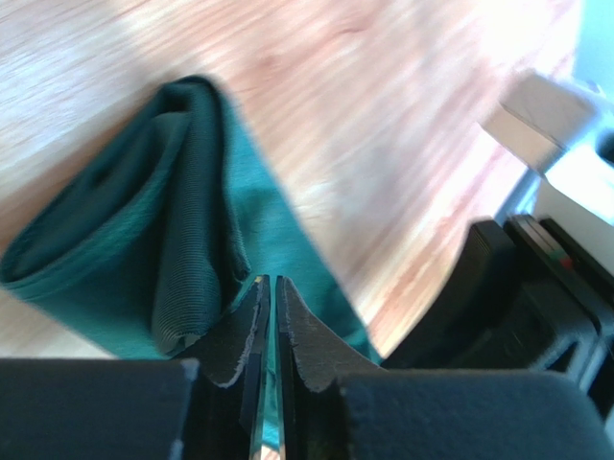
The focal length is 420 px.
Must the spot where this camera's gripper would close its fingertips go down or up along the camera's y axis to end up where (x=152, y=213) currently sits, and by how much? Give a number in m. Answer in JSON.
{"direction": "up", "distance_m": 0.025}

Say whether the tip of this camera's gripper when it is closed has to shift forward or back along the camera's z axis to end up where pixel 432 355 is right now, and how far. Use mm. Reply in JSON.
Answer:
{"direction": "forward", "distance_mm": 43}

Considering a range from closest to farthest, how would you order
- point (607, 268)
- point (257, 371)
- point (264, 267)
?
point (257, 371) → point (607, 268) → point (264, 267)

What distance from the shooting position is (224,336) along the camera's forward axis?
0.089 m

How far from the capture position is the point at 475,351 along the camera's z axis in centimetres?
16.9

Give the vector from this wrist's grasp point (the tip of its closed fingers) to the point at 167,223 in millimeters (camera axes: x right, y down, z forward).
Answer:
(-31, -22, -23)

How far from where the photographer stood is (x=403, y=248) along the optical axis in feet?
0.975

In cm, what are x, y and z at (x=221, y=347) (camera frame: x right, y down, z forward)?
(-1.8, 2.4, 8.3)

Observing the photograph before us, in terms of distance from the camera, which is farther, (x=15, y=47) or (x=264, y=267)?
(x=264, y=267)

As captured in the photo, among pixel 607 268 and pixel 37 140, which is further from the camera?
pixel 607 268

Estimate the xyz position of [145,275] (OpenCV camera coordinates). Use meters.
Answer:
(-0.051, 0.014, 0.126)

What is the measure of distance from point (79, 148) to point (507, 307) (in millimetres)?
171

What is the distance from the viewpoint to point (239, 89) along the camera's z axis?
6.12 inches

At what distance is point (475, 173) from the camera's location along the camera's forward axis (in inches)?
14.15

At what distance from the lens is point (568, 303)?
14.4cm

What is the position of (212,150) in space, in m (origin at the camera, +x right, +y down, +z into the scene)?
(-0.030, -0.025, 0.129)

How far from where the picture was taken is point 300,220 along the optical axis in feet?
0.661

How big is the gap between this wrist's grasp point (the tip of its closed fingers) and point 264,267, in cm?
3.6

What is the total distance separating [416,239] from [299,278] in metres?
0.133

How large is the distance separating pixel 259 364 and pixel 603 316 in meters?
0.123

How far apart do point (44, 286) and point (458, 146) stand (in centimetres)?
28.9

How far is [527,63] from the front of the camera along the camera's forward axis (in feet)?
1.228

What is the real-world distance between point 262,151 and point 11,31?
0.094 metres

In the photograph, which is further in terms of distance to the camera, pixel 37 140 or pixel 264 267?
pixel 264 267

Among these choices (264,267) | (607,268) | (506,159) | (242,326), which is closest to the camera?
(242,326)

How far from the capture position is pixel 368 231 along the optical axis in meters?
0.256

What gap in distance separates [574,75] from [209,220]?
574 mm
